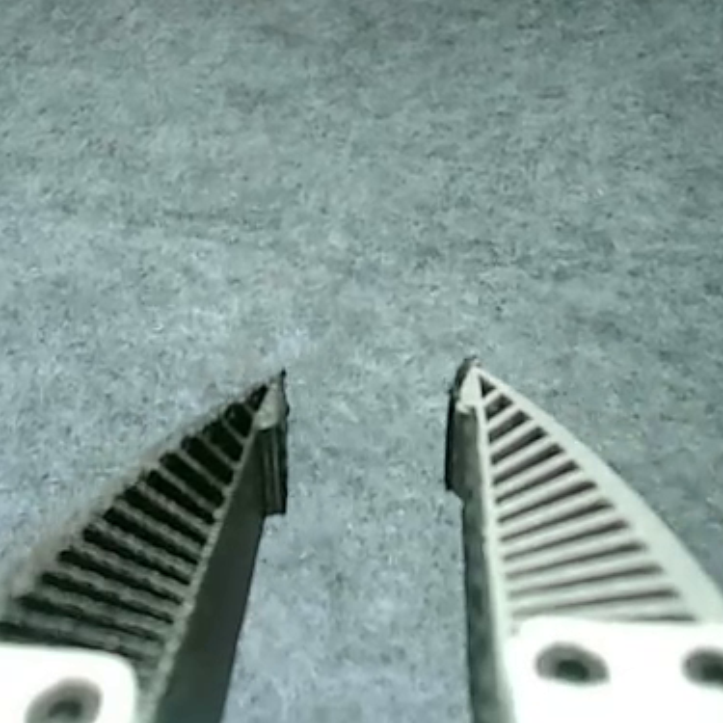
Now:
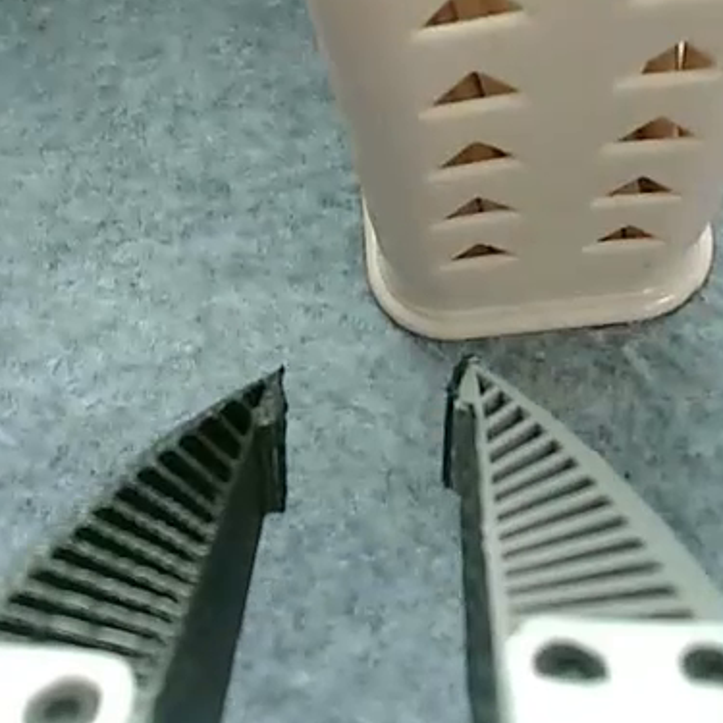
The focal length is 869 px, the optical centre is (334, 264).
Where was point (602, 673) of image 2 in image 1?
on the gripper
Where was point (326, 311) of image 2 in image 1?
[693, 398]
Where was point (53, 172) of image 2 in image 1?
[436, 179]
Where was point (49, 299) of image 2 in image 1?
[410, 296]
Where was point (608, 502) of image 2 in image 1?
on the gripper
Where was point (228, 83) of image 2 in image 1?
[628, 143]
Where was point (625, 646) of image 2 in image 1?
on the gripper
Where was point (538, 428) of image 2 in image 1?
on the gripper
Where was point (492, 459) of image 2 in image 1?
on the gripper
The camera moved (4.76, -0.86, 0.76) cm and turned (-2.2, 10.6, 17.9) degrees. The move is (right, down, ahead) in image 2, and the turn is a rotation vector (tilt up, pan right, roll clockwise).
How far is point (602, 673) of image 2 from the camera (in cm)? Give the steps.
In image 1: it moves with the camera, so can't triangulate
Depth by eye ≈ 7.6 cm
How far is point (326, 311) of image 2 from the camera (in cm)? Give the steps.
In image 1: (693, 398)
Lens distortion: small
With the camera's turn undone = (693, 398) rotated by (2.2, -10.6, -17.9) degrees = (535, 272)
Parallax in x = 535 - 326 = 209 px
Pixels from centre = 535 - 334 = 201 px
Depth = (focal length * move right - pixels from centre * move ahead) / parallax = (869 * 4.76 - 201 * 0.76) / 209 = (4136.44 - 152.76) / 209 = 3983.68 / 209 = 19.1 cm
